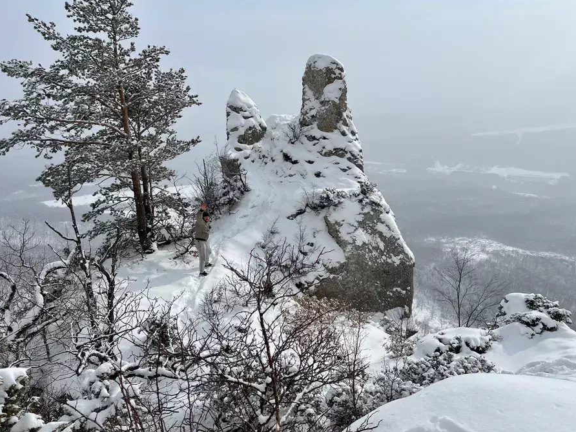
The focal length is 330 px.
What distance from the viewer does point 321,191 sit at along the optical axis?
18.4 metres

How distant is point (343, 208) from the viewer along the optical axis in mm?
18317

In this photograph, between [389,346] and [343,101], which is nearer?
[389,346]

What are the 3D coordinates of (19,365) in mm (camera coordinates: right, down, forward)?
(-7279, 4041, 8837)

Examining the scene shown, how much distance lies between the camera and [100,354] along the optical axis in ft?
19.6

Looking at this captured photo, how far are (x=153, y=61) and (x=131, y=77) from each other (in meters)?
0.99

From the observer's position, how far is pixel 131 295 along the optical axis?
9.79m

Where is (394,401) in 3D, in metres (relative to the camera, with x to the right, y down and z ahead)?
(1.91, 3.31, 5.84)

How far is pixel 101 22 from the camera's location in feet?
35.9

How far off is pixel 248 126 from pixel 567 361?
19886mm

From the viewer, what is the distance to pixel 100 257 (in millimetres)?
13850

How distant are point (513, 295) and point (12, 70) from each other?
2044cm

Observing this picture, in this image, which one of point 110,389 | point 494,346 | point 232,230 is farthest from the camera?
point 232,230

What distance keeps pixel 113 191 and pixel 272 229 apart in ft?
24.8

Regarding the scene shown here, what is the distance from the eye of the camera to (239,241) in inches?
636

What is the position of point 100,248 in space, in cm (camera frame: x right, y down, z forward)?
(-753, 133, 1327)

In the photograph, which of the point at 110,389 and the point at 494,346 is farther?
the point at 494,346

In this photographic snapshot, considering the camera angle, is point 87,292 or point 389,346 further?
point 389,346

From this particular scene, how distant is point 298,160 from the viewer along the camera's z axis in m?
21.1

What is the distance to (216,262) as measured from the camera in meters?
13.9

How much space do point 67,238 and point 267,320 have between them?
7659 millimetres

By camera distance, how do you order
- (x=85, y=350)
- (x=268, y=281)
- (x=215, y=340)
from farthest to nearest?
(x=215, y=340) > (x=85, y=350) > (x=268, y=281)

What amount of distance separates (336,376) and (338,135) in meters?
18.3
